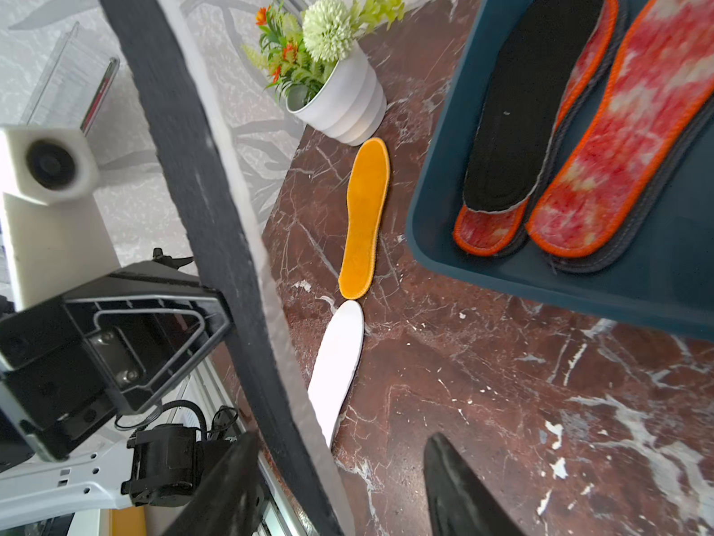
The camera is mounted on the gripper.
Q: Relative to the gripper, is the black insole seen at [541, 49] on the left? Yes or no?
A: no
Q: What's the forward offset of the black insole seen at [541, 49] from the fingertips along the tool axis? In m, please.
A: approx. 0.277 meters
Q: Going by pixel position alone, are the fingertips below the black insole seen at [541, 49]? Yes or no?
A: yes
